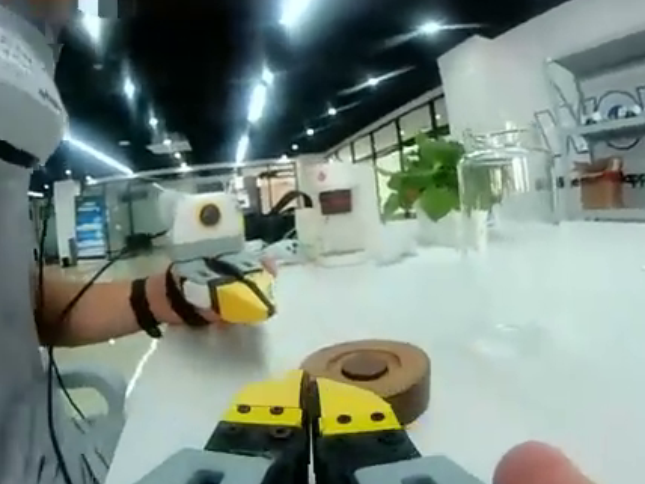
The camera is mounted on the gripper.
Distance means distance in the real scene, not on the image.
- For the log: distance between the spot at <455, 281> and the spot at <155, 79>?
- 13.1 feet
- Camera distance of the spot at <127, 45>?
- 7.6 feet
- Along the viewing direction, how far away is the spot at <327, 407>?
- 0.3 feet
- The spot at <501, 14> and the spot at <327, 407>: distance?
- 12.2 feet
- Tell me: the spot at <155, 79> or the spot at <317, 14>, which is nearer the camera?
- the spot at <317, 14>
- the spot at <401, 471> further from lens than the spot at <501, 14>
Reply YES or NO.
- NO
